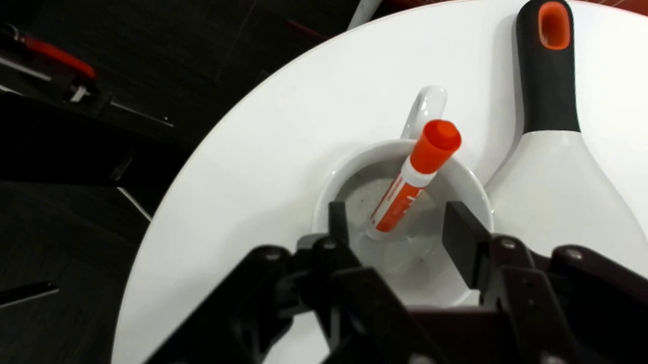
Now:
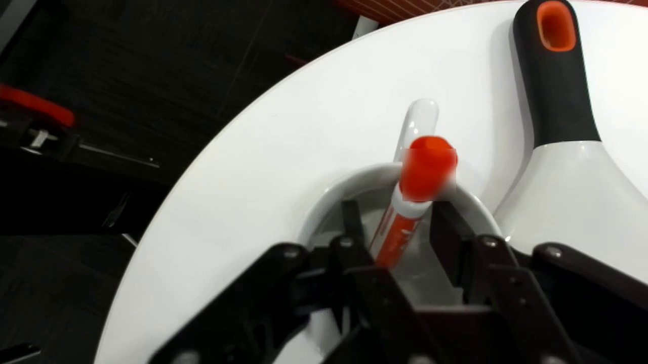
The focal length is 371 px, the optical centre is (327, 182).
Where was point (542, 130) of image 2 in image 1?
[532, 118]
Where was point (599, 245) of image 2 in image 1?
[568, 222]
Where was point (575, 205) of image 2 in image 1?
[552, 187]
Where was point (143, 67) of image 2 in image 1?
[141, 21]
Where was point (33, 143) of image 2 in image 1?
[73, 98]
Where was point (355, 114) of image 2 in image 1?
[367, 92]
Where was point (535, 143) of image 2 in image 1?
[525, 130]
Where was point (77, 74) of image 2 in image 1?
[73, 23]
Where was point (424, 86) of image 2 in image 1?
[431, 71]
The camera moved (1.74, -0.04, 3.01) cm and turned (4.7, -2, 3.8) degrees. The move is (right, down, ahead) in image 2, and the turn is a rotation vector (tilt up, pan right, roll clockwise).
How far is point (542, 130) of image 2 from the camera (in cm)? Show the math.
Match in image 1: (532, 118)
Lens distortion: small
With the camera's turn undone = (532, 118) rotated by (-4.7, 2, -3.8) degrees = (543, 134)
Shift in y = 134 − 130 = 4 px, too small to triangulate
Estimated depth ≈ 24.4 cm
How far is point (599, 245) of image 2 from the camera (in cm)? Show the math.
Match in image 1: (568, 222)
Lens distortion: small
With the camera's turn undone = (568, 222) rotated by (-4.7, 2, -3.8) degrees = (593, 237)
Shift in y = 237 − 245 = -8 px, too small to triangulate
Estimated depth ≈ 23.0 cm
